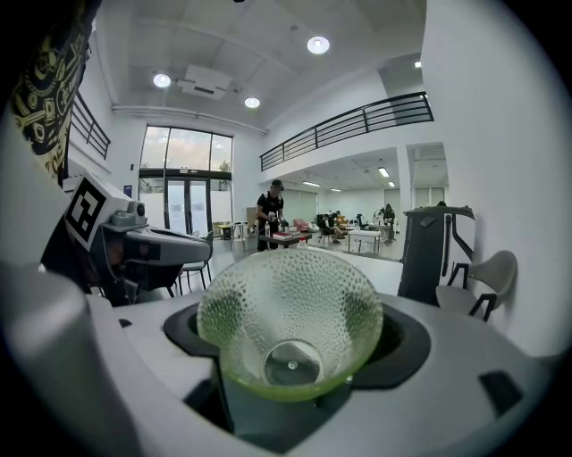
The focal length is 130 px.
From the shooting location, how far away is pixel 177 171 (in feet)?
12.974

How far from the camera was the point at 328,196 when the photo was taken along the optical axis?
21.959 feet

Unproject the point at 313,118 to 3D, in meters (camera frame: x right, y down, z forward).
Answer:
(0.742, -3.519, 3.704)

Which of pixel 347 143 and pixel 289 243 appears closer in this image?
pixel 289 243

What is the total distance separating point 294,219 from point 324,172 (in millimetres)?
2813

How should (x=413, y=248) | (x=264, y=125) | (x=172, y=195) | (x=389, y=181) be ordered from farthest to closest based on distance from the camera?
(x=264, y=125) → (x=389, y=181) → (x=172, y=195) → (x=413, y=248)

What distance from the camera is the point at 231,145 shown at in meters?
5.222

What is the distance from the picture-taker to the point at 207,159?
468.2cm

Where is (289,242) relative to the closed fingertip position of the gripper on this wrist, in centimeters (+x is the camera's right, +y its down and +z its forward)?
(-1.2, 17.7, 171.1)

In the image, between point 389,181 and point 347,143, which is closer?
point 347,143

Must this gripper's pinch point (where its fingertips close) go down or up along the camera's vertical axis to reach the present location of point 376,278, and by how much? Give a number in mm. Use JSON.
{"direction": "down", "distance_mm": 178}

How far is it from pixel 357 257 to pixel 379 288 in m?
0.369

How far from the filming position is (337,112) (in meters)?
3.080

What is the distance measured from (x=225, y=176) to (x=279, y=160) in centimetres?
239.5

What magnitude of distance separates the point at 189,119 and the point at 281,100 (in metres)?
3.626

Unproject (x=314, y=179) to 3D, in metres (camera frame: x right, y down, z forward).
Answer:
(1.022, -1.980, 5.626)

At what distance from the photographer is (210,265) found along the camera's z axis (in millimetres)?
2801

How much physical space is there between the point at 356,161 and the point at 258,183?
4.385m

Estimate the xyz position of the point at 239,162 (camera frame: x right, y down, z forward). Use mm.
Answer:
(-2247, -2786, 5472)

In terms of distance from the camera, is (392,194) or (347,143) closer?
(347,143)

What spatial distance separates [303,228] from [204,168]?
17.743 feet

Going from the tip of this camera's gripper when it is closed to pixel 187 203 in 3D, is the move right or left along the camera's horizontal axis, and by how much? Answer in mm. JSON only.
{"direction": "left", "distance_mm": 3940}

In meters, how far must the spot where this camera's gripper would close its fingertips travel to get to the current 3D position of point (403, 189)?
3.141

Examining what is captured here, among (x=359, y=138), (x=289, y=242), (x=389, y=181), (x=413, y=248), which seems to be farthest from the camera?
(x=389, y=181)

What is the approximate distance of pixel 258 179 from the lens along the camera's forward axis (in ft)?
20.304

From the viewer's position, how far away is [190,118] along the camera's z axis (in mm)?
3695

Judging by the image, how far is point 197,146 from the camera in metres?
4.302
